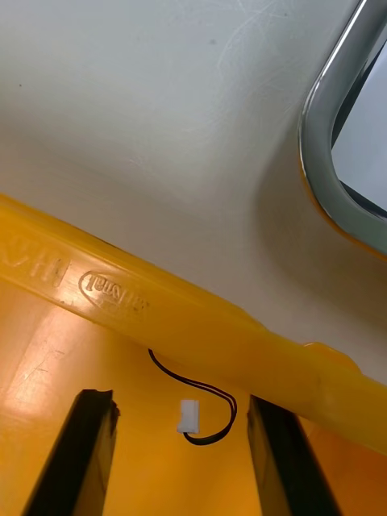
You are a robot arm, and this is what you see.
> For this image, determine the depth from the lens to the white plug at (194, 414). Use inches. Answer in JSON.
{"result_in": 5.7}
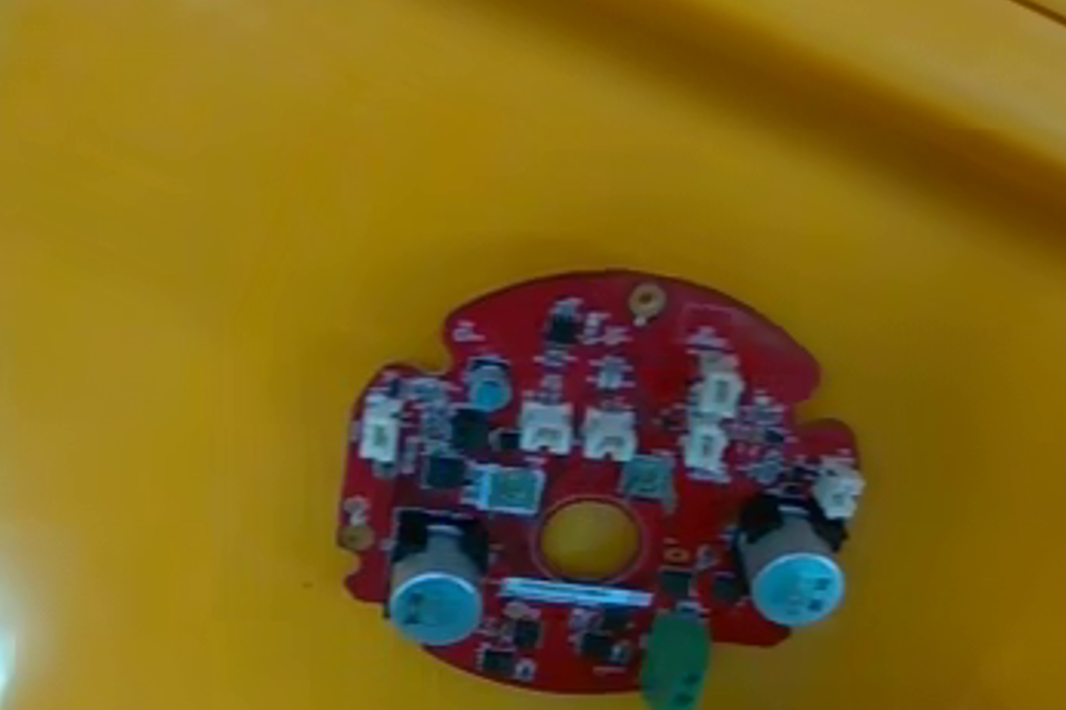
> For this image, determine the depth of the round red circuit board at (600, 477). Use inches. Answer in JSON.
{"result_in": 8.4}
